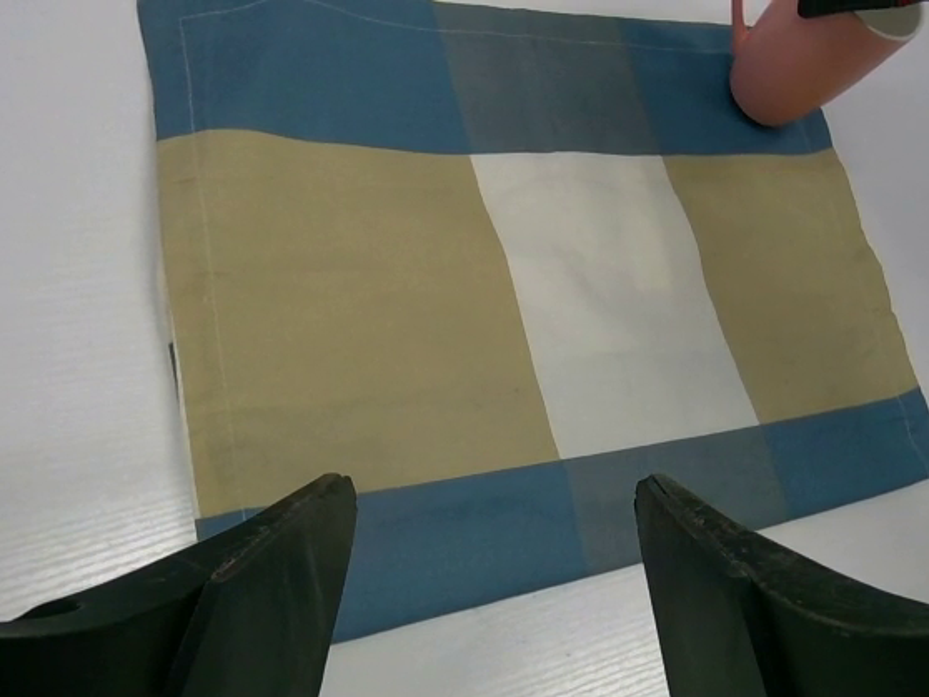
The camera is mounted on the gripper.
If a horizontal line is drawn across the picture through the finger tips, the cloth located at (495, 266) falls above it.
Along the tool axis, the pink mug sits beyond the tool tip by 35.5 cm.
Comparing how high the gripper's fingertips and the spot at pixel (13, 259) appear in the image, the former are lower.
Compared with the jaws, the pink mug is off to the right.
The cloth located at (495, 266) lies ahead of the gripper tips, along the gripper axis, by 21.6 cm.
